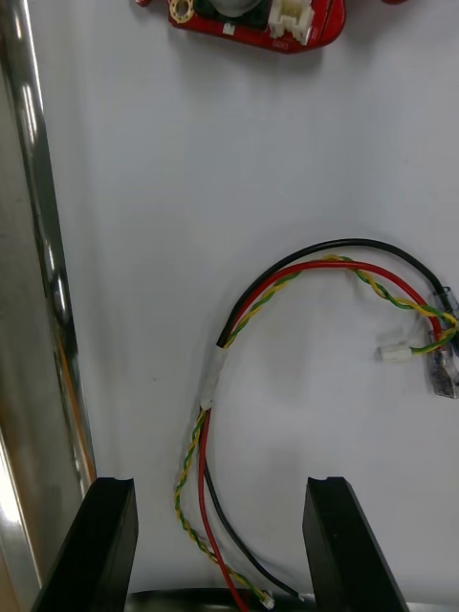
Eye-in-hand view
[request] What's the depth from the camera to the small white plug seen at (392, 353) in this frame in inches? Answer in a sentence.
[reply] Measured from the camera, the small white plug seen at (392, 353) is 4.6 inches away.
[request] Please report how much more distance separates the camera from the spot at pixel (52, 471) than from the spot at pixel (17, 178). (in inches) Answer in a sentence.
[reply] With the spot at pixel (17, 178) set to zero depth, the spot at pixel (52, 471) sits at 1.0 inches.
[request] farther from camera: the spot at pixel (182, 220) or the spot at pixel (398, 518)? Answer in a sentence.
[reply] Measured from the camera, the farther of the spot at pixel (182, 220) and the spot at pixel (398, 518) is the spot at pixel (398, 518).
